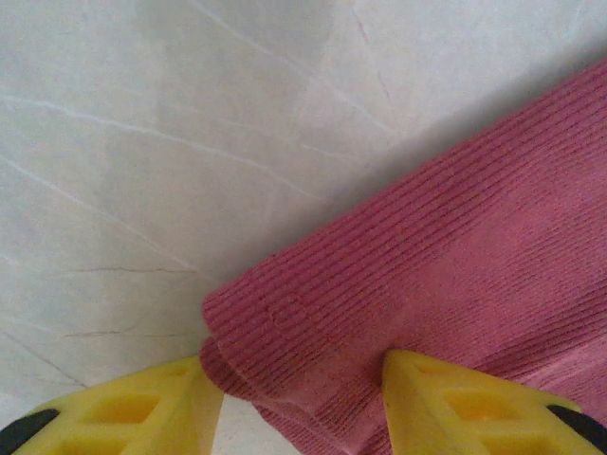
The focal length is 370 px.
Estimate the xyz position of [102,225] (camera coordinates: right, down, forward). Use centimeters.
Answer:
(-3.6, -0.1, 6.9)

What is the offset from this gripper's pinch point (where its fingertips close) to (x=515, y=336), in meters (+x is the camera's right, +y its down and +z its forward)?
(0.059, -0.005, 0.009)

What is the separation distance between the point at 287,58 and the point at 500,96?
40 mm

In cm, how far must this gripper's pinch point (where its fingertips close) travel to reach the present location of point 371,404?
2.2

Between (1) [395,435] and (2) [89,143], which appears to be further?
(1) [395,435]

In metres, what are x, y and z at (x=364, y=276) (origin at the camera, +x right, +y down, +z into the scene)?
(0.014, 0.010, 0.076)

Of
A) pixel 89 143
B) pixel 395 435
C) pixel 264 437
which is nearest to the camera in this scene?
pixel 89 143

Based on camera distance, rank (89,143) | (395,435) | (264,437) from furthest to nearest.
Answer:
1. (264,437)
2. (395,435)
3. (89,143)

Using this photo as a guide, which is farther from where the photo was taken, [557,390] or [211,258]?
[557,390]

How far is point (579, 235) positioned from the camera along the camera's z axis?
0.088 metres

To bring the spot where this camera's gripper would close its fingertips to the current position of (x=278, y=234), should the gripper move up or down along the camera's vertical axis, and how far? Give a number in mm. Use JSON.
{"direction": "up", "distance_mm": 34}

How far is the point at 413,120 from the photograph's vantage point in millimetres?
68

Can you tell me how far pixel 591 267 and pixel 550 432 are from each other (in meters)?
0.057

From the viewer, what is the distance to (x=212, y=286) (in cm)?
7.9

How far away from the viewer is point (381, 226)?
0.241ft

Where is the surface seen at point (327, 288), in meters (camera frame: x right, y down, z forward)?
(0.006, 0.012, 0.075)

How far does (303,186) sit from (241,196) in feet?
0.039

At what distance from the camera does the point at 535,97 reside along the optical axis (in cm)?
6.9

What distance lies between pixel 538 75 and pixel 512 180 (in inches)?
0.77

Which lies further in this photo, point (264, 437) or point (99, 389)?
point (264, 437)

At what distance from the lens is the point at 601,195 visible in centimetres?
8.3

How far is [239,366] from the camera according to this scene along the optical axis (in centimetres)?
7.6

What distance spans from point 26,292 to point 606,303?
0.139m

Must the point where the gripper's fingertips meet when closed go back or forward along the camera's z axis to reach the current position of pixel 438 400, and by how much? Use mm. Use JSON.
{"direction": "back", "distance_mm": 27}

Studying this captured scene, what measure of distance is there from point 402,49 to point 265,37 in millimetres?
23

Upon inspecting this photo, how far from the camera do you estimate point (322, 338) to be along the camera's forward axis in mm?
79

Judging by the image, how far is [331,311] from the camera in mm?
77
